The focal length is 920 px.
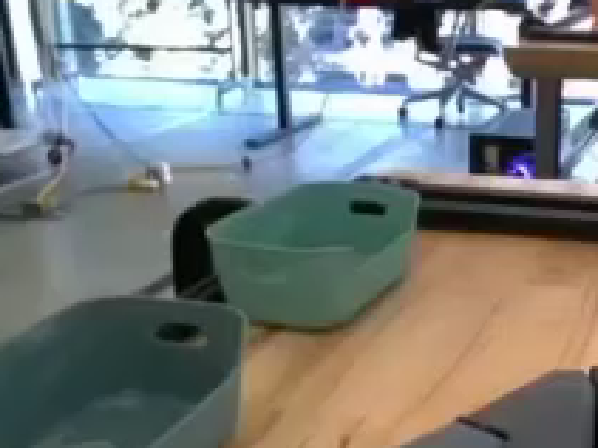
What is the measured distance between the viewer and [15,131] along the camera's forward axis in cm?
467.5

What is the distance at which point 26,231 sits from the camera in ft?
12.394

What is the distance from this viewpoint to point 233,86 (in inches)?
198.72

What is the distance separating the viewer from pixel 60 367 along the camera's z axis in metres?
0.507

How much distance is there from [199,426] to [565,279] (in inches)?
12.97

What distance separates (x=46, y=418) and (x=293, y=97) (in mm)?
4666

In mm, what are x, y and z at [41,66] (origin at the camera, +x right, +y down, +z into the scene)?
(-1254, -789, 5035)

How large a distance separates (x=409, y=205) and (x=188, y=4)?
4.459 meters

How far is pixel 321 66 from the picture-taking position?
4991 millimetres

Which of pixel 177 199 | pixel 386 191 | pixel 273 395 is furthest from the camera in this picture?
pixel 177 199

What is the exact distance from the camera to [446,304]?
0.632m

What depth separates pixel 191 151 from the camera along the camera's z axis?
15.270 ft

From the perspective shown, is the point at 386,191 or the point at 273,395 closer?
the point at 273,395

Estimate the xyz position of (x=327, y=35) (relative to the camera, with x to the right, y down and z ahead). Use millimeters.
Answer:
(170, -986, 4929)

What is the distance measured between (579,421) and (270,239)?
23.96 inches

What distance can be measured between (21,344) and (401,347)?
21.5 cm

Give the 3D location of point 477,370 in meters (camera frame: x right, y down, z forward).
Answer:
(0.106, 0.087, 0.536)

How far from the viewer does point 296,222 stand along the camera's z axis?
71.6cm

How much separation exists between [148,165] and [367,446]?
4005 mm

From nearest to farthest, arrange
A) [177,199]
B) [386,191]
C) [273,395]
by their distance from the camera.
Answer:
[273,395], [386,191], [177,199]

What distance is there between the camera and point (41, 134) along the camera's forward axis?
461.6 centimetres
